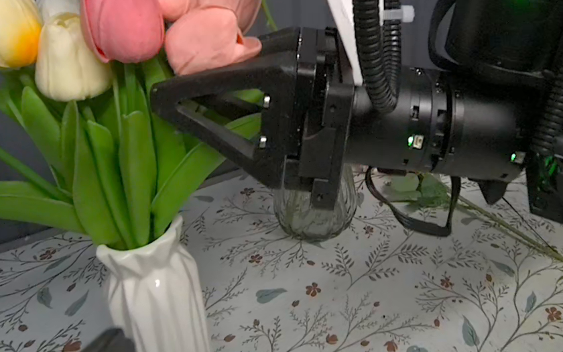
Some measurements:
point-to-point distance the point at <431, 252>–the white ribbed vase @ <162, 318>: 12.5 inches.
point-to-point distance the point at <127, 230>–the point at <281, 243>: 11.2 inches.
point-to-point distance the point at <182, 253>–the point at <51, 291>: 11.2 inches.
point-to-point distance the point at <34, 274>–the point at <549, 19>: 22.4 inches.
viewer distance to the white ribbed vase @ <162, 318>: 12.6 inches.
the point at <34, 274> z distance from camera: 22.4 inches.
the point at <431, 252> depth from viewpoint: 20.5 inches.
